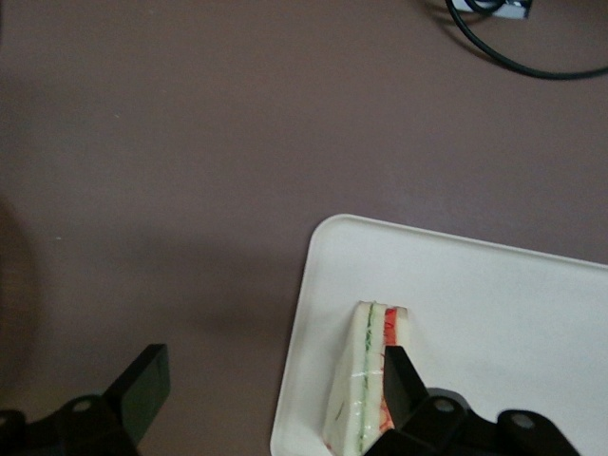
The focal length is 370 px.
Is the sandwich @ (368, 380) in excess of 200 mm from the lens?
yes
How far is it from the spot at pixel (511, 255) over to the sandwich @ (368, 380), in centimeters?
18.7
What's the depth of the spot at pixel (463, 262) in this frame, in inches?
14.2
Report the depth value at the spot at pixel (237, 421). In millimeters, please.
373
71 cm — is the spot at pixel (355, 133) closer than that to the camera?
yes
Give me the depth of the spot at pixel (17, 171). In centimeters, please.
38.7
